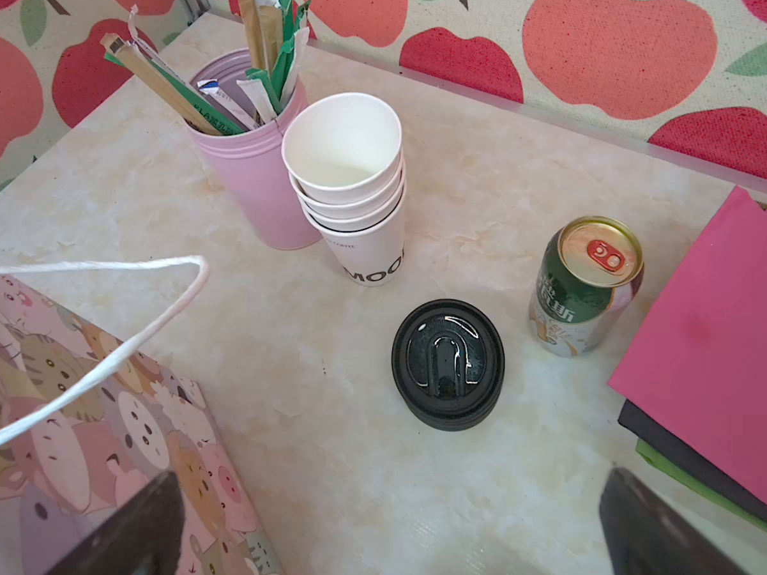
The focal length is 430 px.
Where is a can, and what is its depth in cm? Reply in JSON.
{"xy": [590, 275], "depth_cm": 28.4}
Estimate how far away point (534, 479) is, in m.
0.33
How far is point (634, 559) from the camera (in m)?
0.08
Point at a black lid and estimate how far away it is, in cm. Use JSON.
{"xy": [445, 344], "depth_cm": 32.9}
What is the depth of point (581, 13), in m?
0.44
